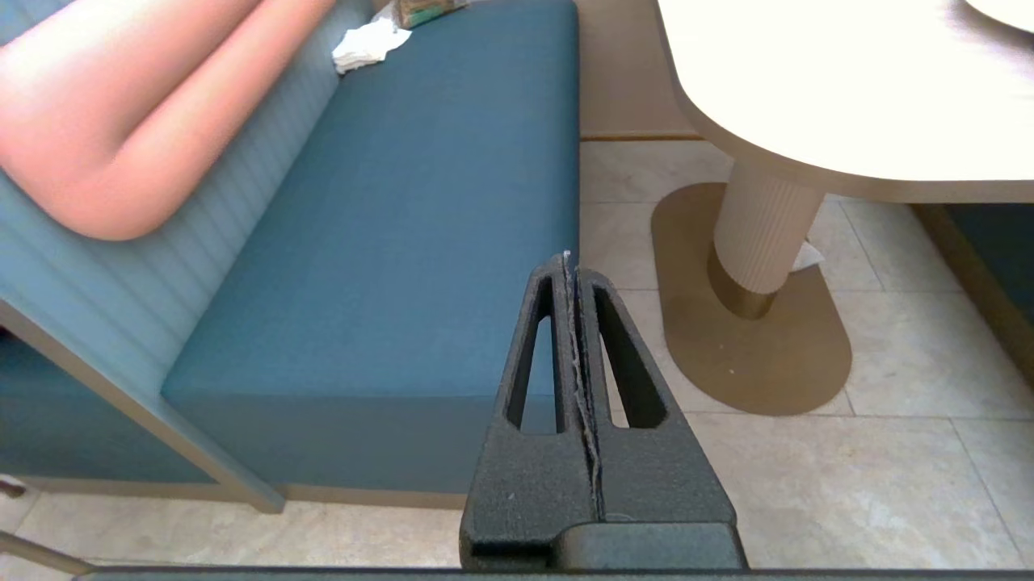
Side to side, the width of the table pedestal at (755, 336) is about 15.2 in.
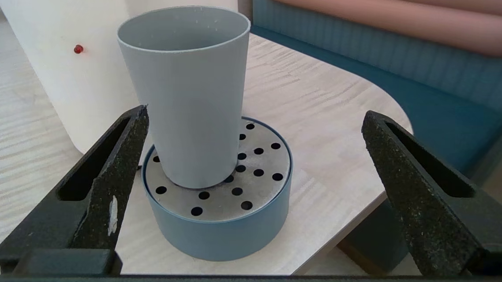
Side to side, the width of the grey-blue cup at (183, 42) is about 2.6 in.
